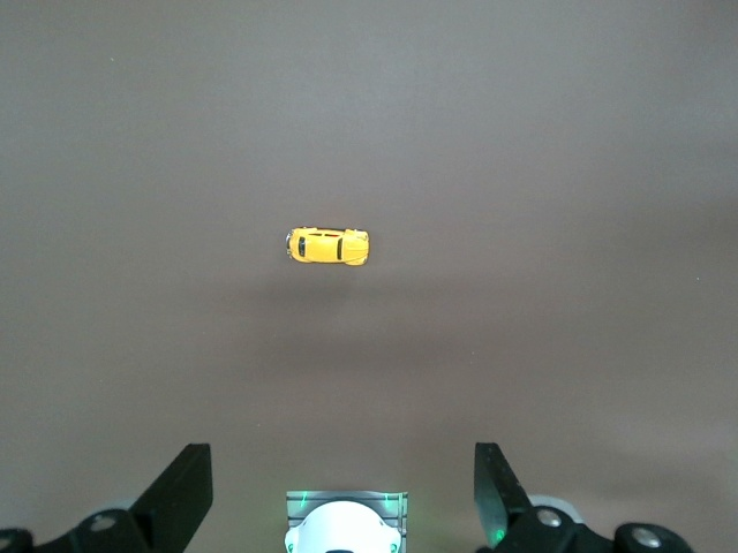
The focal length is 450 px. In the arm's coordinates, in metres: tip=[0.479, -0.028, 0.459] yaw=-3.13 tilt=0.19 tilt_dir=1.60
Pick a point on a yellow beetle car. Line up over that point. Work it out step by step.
Yellow beetle car: pixel (311, 244)
Spot straight below the gripper: (363, 235)
Offset right in the image: about -0.066 m
Offset up in the image: about -0.008 m
Image right, in the arm's axes = (cos(yaw), sin(yaw)) = (cos(-3.13), sin(-3.13)) = (-1.000, -0.012)
Image up, in the arm's axes = (-sin(yaw), cos(yaw)) = (0.012, -1.000)
Move = offset right * image right + offset up * image up = -0.066 * (-1.000, -0.012) + (-0.008) * (0.012, -1.000) = (0.066, 0.009) m
Goal = tip + move = (0.479, -0.028) + (0.066, 0.009) = (0.545, -0.019) m
Length of the move = sqrt(0.066^2 + 0.009^2) = 0.067 m
Lined up already (within 0.02 m)? 0.067 >= 0.02, so no
